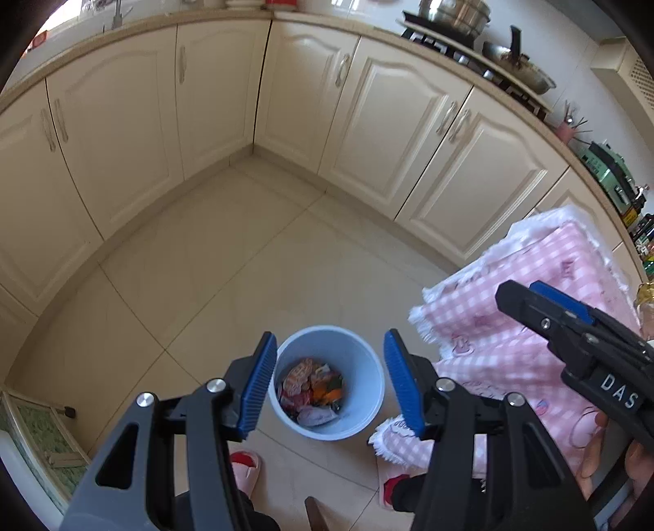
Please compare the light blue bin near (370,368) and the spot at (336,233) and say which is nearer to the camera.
It looks like the light blue bin near (370,368) is nearer.
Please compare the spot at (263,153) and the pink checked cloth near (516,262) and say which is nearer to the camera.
It looks like the pink checked cloth near (516,262) is nearer.
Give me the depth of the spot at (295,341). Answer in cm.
The camera is 51.7 cm from the spot at (295,341).
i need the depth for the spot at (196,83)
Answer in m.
Looks like 0.593 m.
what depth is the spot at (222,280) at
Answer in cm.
80.4 cm from the camera.
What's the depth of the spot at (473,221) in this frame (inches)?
Approximately 32.6 in.
